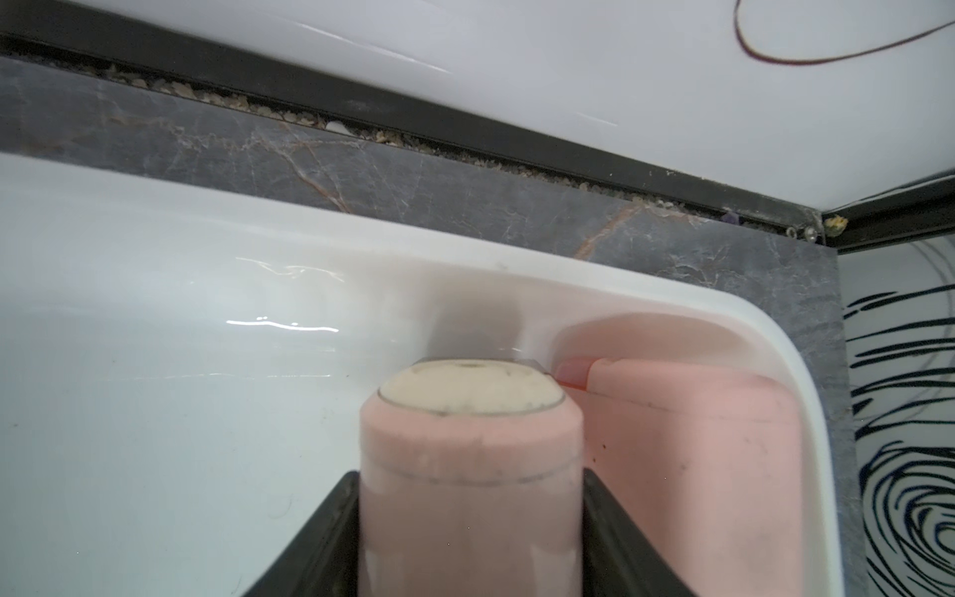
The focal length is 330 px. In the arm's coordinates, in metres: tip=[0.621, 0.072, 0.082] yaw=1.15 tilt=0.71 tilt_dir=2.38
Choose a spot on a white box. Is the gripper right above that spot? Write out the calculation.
White box: pixel (568, 279)
Where the gripper would land: (469, 487)
Offset right in the picture: about 0.027 m
Offset up in the picture: about 0.056 m
Picture right, in the arm's axes = (cos(yaw), sin(yaw)) = (cos(1.15), sin(1.15)) = (0.408, 0.913)
Picture up, in the arm's axes = (-sin(yaw), cos(yaw)) = (-0.913, 0.408)
Move = offset right * picture right + offset up * picture up = 0.027 * (0.408, 0.913) + 0.056 * (-0.913, 0.408) = (-0.040, 0.047) m
Goal = tip + move = (0.621, 0.072) + (-0.040, 0.047) = (0.581, 0.119) m
Length of the move = sqrt((-0.040)^2 + 0.047^2) = 0.062 m
Lined up (within 0.02 m)? 0.062 >= 0.02, so no
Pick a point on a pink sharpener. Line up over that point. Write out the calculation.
Pink sharpener: pixel (470, 439)
Where the gripper would land: (469, 487)
Offset right in the picture: about -0.009 m
Offset up in the picture: about 0.018 m
Picture right, in the arm's axes = (cos(yaw), sin(yaw)) = (cos(1.15), sin(1.15)) = (0.408, 0.913)
Picture up, in the arm's axes = (-sin(yaw), cos(yaw)) = (-0.913, 0.408)
Move = offset right * picture right + offset up * picture up = -0.009 * (0.408, 0.913) + 0.018 * (-0.913, 0.408) = (-0.020, -0.001) m
Goal = tip + move = (0.621, 0.072) + (-0.020, -0.001) = (0.601, 0.071) m
Length of the move = sqrt((-0.020)^2 + (-0.001)^2) = 0.02002 m
Lined up before the move (within 0.02 m)? 0.02002 >= 0.02, so no
